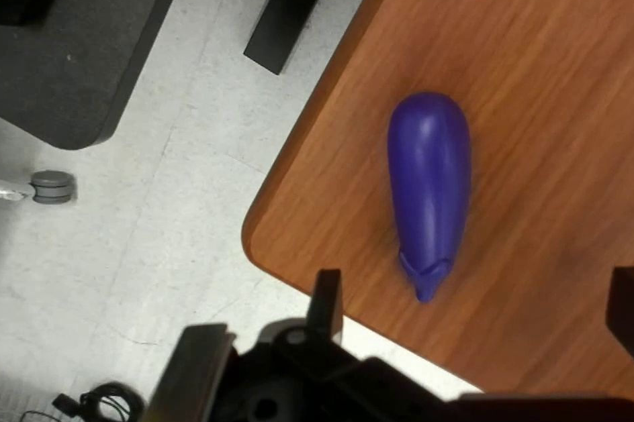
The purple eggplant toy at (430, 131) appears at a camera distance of 19.0 cm.
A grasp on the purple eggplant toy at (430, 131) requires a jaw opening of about 3.2 cm.
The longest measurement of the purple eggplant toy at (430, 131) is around 8.5 cm.
